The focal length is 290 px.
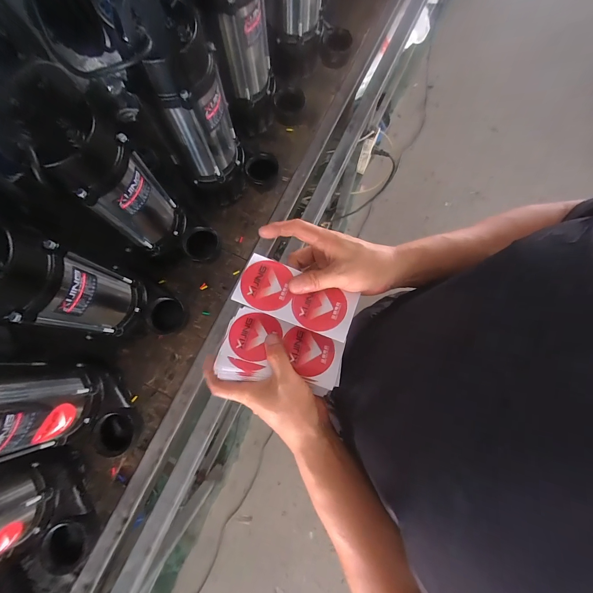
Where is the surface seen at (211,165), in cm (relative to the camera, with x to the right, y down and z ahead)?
(-16.8, -26.0, 57.6)

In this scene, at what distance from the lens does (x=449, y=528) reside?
0.547 ft

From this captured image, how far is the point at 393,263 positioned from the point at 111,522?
685 mm

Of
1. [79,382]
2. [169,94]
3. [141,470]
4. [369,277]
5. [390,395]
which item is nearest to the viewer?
[390,395]

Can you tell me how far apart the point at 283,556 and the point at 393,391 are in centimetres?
149.2

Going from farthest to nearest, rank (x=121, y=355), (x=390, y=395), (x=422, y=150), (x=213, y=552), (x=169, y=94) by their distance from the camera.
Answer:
(x=422, y=150) → (x=213, y=552) → (x=121, y=355) → (x=169, y=94) → (x=390, y=395)

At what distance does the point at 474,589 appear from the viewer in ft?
0.508

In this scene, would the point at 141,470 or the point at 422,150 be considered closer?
the point at 141,470

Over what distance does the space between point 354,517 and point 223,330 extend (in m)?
0.433

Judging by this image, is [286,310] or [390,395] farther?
[286,310]

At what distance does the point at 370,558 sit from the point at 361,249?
0.316 m

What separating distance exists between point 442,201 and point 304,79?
1.208 metres

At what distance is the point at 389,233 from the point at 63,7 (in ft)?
4.908

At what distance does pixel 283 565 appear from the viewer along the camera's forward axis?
4.236 feet

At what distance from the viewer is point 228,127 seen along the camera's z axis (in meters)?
0.575

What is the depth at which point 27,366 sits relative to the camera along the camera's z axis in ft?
1.524

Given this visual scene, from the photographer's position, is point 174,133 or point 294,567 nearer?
point 174,133

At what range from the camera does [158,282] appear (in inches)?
25.38

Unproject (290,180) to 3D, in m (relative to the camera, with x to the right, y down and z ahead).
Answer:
(-0.014, -0.281, 0.702)

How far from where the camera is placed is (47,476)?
490mm

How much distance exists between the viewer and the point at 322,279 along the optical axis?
346 mm

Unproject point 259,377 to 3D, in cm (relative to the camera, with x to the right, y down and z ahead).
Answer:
(-4.4, 9.8, 34.8)

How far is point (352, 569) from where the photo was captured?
0.943 feet
